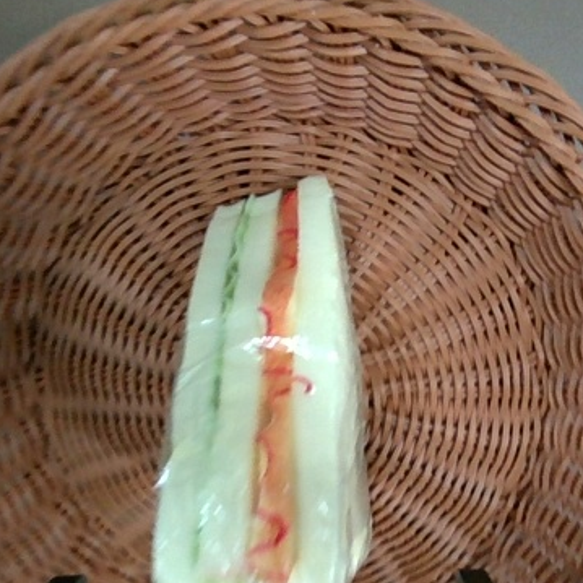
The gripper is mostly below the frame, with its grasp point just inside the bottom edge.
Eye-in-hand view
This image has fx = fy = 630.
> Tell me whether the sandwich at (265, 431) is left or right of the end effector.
Left.
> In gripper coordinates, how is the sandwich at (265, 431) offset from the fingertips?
Left: 1.3 cm, then up: 3.5 cm, then forward: 1.3 cm.
